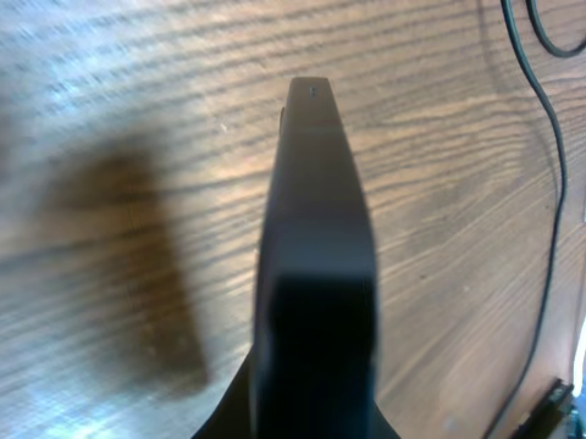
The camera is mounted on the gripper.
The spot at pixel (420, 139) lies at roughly 23.7 centimetres from the camera.
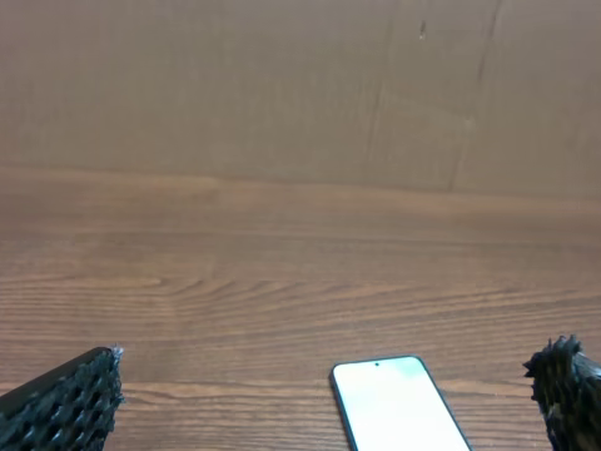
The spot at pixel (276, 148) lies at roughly 60.7 centimetres from the camera.
